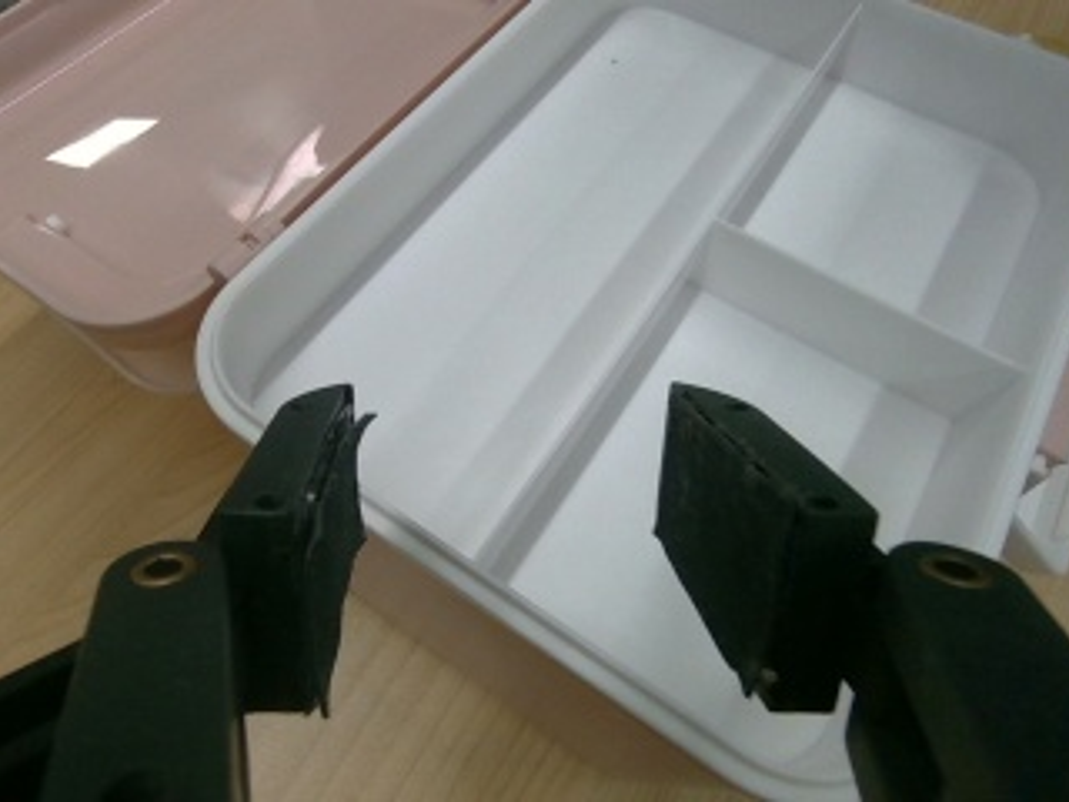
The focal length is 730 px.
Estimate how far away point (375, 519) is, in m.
0.133
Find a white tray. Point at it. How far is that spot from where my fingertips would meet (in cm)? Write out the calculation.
Where the fingertips would meet: pixel (496, 449), depth ~ 11.4 cm
White tray: pixel (766, 202), depth ~ 20.5 cm
Forward = object depth - fingertip depth = 20.5 - 11.4 = 9.1 cm
Right of the fingertips ~ 8.5 cm
Down from the fingertips ~ -6.4 cm
Straight-line distance = sqrt(forward**2 + right**2 + down**2) = sqrt(9.1**2 + 8.5**2 + (-6.4)**2) = 14.0 cm
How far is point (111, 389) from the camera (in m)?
0.296
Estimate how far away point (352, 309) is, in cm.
18.7
